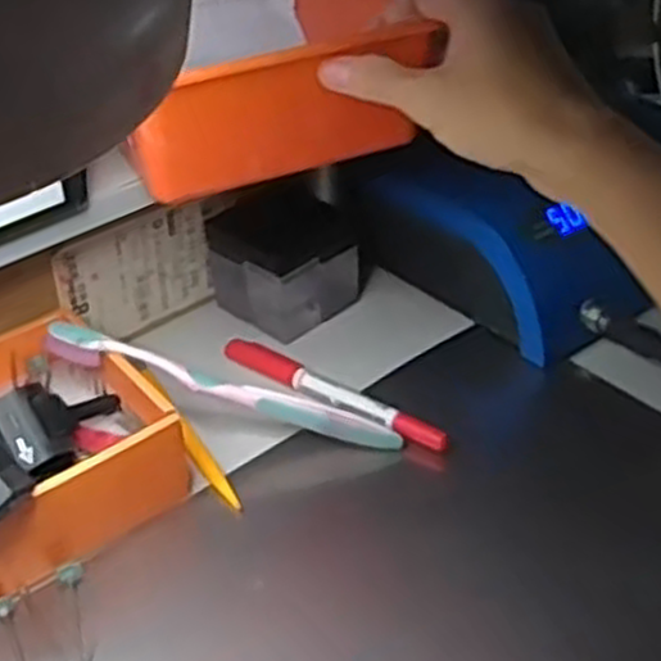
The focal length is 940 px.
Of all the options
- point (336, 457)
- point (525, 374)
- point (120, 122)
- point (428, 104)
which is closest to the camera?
point (120, 122)

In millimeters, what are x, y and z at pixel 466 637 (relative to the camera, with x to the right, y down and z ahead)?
(52, 121, 412)

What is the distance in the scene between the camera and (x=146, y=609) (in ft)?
1.370

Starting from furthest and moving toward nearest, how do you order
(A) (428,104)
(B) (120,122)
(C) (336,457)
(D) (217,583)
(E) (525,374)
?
(E) (525,374) → (C) (336,457) → (D) (217,583) → (A) (428,104) → (B) (120,122)

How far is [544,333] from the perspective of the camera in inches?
20.99

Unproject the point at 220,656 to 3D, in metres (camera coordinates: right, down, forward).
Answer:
(-0.047, 0.131, 0.402)

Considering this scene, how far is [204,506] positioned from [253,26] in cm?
27.8

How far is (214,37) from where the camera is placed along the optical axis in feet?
1.762

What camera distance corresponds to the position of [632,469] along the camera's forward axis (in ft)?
1.533

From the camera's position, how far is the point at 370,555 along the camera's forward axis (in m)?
0.445

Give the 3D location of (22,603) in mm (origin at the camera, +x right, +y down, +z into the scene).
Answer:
(-136, 119, 416)

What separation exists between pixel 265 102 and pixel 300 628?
0.732 ft

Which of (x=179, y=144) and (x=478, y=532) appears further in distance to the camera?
(x=478, y=532)

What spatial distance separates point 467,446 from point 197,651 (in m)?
0.171

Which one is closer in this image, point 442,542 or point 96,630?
point 96,630

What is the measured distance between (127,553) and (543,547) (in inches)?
7.24

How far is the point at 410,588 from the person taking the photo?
0.432 m

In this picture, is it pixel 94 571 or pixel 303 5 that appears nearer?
pixel 94 571

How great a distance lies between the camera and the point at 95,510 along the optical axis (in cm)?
43.6

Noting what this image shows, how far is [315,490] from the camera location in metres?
0.476

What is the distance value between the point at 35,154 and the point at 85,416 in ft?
1.050

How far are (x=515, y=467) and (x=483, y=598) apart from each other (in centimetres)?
7.8

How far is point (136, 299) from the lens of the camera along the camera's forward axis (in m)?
0.558
